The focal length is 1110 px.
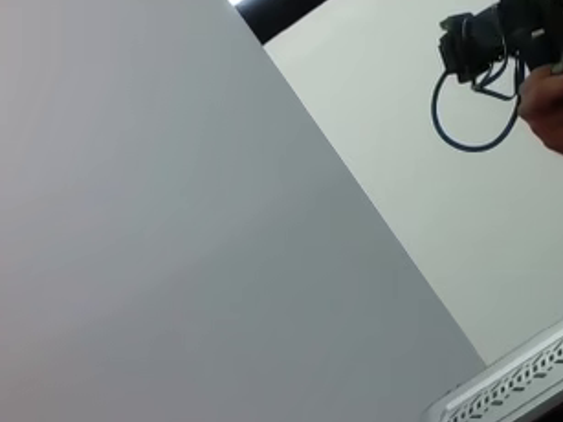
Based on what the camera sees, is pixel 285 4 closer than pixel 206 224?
No

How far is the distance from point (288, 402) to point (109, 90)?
1.010ft

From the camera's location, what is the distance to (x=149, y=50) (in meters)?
0.943

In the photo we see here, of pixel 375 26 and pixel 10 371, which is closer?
pixel 10 371

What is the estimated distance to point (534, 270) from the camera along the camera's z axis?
2.226 meters

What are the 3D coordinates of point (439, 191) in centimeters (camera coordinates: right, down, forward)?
(33.6, -4.1, 236.4)

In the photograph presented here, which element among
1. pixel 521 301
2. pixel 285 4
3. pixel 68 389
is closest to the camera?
pixel 68 389

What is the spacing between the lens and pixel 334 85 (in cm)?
257.4

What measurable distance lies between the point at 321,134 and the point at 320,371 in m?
0.187

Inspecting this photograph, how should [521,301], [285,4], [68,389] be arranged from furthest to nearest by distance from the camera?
[285,4], [521,301], [68,389]

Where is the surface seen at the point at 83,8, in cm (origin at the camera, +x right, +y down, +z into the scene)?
(-17.1, -17.6, 97.4)

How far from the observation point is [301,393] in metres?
0.814

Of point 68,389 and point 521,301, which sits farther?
point 521,301

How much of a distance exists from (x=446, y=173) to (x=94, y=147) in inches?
60.50

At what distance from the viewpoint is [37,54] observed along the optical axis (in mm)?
969

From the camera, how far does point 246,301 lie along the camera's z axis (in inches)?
33.38

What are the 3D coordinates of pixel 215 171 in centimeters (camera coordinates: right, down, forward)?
(-5.2, -3.1, 89.0)

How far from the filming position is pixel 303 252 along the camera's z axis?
84.9 cm

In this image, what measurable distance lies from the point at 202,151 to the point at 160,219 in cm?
6.4

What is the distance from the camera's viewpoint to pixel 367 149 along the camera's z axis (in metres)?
2.467

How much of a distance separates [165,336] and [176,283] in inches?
1.63

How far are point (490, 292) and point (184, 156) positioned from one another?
4.719 ft

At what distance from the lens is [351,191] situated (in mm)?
856
